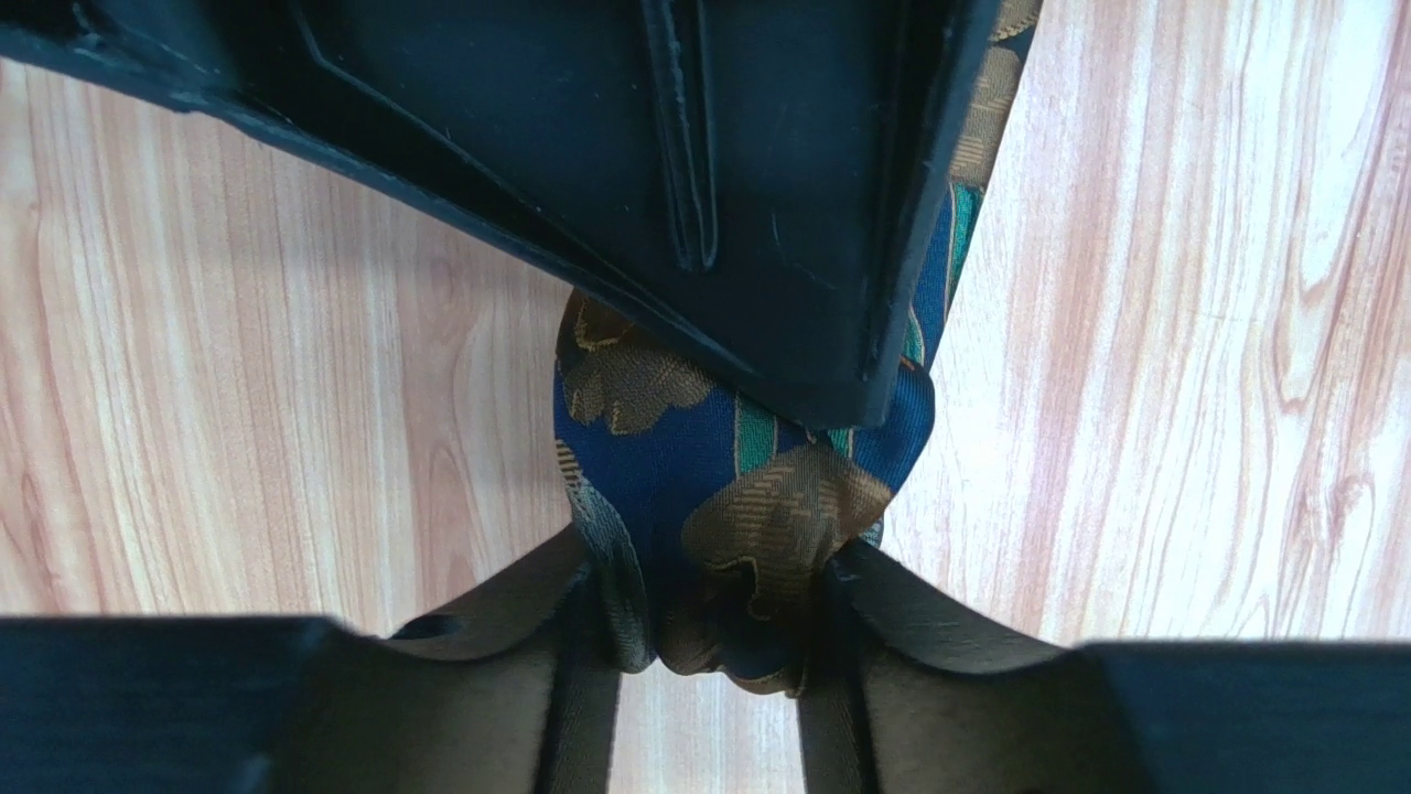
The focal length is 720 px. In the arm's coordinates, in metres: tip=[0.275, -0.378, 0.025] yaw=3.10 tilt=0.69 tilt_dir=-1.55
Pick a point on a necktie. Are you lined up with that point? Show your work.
Necktie: pixel (722, 497)
Where the gripper would land if lowered vertically: (711, 495)
Offset right in the image ≈ 0.004 m
Offset up in the image ≈ 0.016 m
Image right, in the arm's axes = (cos(yaw), sin(yaw)) = (cos(3.10), sin(3.10)) = (-0.999, 0.042)
Image up, in the arm's axes = (-sin(yaw), cos(yaw)) = (-0.042, -0.999)
Move = offset right × image right + offset up × image up = 0.004 × (-0.999, 0.042) + 0.016 × (-0.042, -0.999) = (-0.005, -0.016) m
New position = tip + move = (0.275, -0.378) + (-0.005, -0.016) = (0.270, -0.394) m
Distance to move = √((-0.005)² + (-0.016)²) = 0.017 m
Lined up (within 0.02 m)? 0.017 < 0.02, so yes
